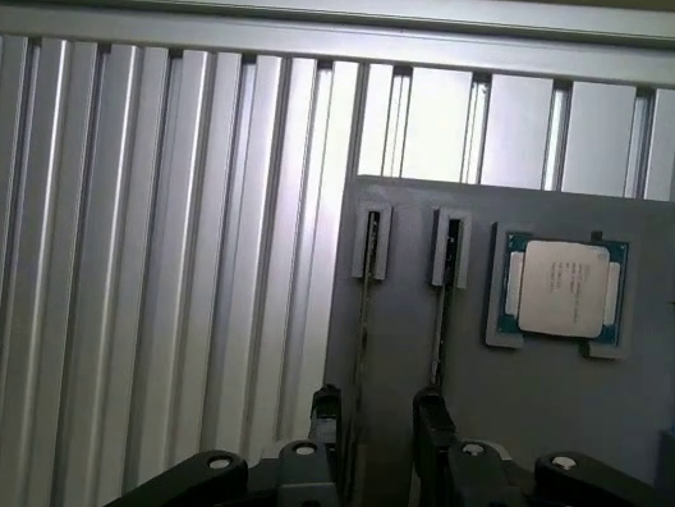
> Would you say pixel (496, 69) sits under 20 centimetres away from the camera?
no
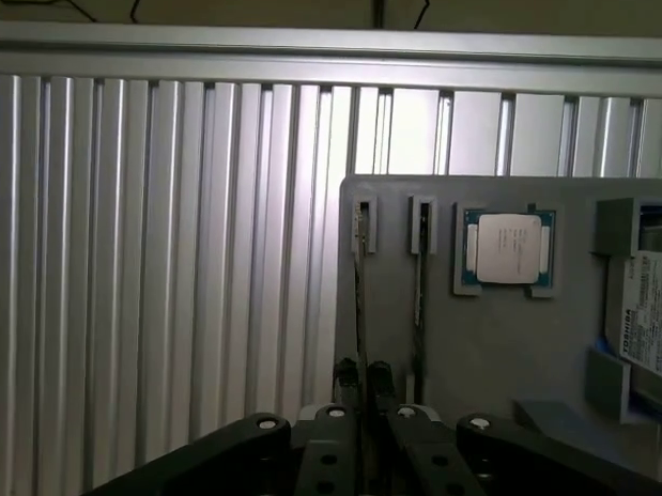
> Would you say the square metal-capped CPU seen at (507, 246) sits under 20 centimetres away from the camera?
no
